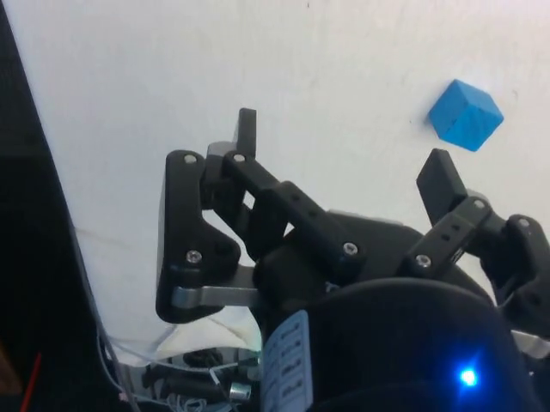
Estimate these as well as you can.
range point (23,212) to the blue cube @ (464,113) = 124.7 cm
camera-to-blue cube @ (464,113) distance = 54.7 cm
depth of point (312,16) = 52.2 cm
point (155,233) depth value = 72.6 cm
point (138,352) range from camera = 90.9 cm
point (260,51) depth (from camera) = 54.6 cm
